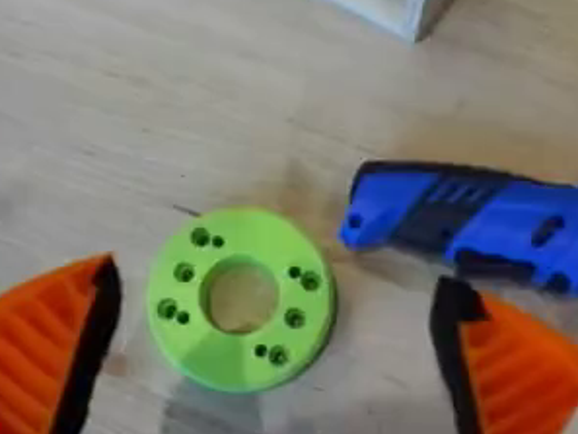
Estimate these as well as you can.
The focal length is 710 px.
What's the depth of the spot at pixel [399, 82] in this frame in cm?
Approximately 38.4 centimetres.

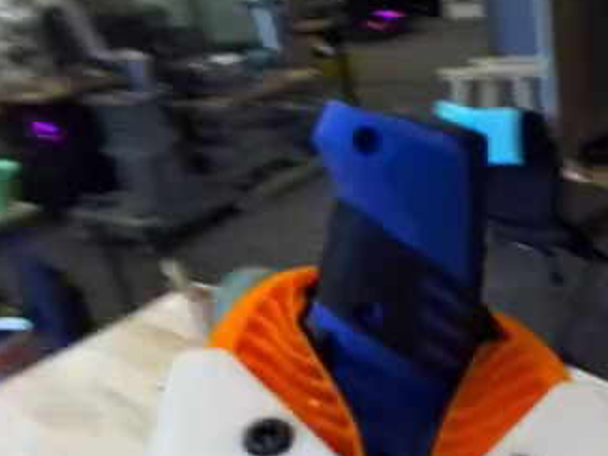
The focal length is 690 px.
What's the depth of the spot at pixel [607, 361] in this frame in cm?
Approximately 222.9 centimetres.

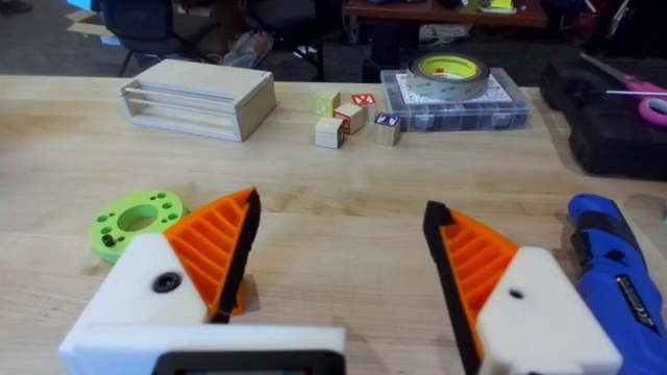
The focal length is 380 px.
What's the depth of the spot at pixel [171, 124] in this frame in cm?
Approximately 53.2 centimetres.

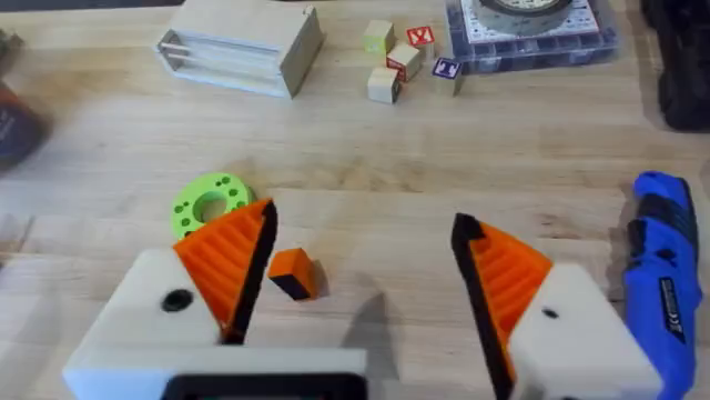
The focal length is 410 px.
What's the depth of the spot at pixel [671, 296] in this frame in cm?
Approximately 31.8 centimetres.

